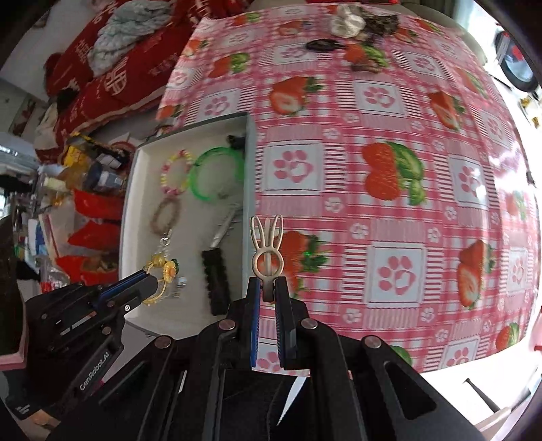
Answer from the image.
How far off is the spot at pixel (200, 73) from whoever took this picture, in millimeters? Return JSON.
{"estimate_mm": 324}

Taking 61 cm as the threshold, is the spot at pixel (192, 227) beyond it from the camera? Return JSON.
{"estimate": false}

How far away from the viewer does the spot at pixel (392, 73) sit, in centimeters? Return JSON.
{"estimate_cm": 21.6}

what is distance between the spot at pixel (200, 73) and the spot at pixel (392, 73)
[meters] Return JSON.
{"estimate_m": 0.364}

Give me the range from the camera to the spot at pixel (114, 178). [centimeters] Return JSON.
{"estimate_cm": 54.7}

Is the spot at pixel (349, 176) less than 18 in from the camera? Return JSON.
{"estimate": true}

